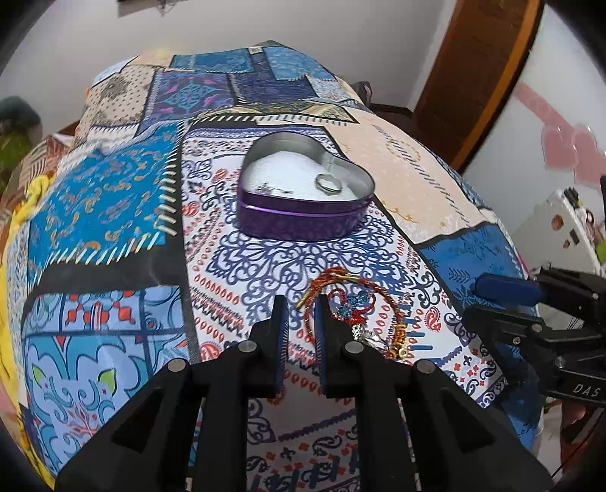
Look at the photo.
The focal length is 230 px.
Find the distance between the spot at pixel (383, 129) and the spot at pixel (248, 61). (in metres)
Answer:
0.517 m
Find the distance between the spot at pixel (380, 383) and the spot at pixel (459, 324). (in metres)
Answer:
0.101 m
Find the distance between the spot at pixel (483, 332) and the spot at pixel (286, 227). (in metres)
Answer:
0.137 m
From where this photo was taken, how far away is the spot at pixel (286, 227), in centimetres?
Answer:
Approximately 14.5 cm.
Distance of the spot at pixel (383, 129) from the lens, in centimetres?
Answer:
The camera is 31.5 cm from the spot at pixel (383, 129).
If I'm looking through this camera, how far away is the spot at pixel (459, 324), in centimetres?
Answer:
It's roughly 12.0 cm from the lens.
